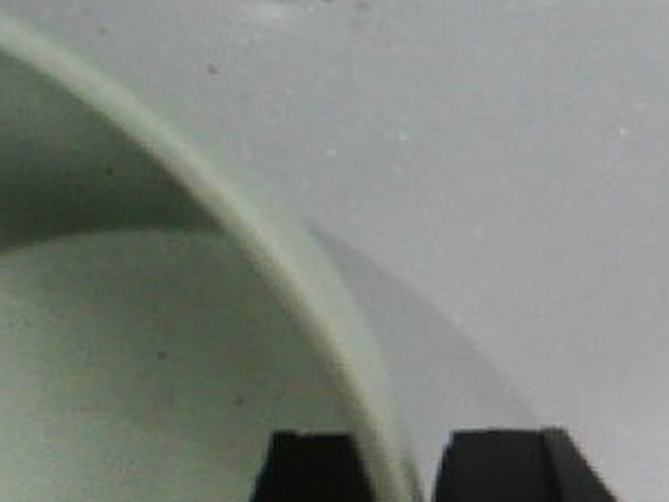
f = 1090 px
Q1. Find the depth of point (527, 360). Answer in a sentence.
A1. From the viewpoint of this photo, point (527, 360) is 0.159 m away.

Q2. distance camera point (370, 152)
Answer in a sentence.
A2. The distance from the camera to point (370, 152) is 0.160 m.

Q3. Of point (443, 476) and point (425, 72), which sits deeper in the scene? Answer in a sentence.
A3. In terms of distance to the camera, between point (443, 476) and point (425, 72) the larger belongs to point (425, 72).

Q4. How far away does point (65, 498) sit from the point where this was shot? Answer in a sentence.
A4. The depth of point (65, 498) is 0.151 m.

